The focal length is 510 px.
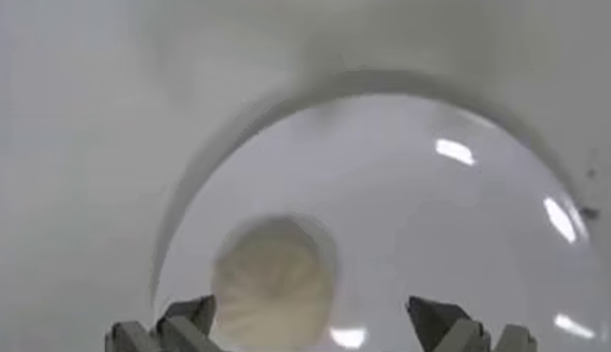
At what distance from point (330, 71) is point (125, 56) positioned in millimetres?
145

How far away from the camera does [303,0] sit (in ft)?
1.188

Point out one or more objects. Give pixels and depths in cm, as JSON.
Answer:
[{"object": "plate", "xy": [486, 257], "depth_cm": 36.3}, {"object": "baozi", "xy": [275, 280], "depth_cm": 34.9}]

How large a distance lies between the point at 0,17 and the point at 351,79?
0.818 feet

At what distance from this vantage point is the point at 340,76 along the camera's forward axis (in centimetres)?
36.2

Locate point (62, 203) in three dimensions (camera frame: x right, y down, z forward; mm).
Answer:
(-169, 19, 344)

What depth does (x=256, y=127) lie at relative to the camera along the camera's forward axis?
356 mm

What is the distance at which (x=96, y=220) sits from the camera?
345mm

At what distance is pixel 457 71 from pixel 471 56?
0.61 inches

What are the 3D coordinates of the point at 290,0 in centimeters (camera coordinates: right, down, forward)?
(-1.1, -12.4, 36.1)

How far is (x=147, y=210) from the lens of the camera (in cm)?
34.8

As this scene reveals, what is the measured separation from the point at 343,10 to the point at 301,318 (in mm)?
220

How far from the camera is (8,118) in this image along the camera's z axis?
1.129 ft

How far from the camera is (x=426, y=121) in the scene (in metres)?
0.353

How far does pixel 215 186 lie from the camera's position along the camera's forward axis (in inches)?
13.25
